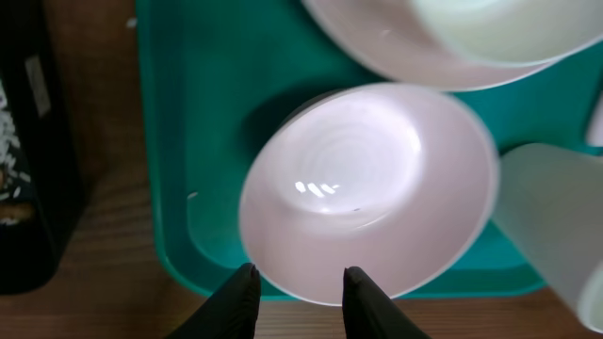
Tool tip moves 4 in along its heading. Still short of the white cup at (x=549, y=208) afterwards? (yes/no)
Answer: no
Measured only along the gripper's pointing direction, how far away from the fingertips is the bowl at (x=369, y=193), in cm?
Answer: about 9.2 cm
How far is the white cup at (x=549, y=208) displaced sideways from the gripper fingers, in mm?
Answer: right 122 mm
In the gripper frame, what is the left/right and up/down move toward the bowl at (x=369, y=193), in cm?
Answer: right 4.2 cm, then down 2.3 cm
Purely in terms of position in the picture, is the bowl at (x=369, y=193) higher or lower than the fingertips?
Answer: higher
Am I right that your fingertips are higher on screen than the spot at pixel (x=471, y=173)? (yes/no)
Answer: no
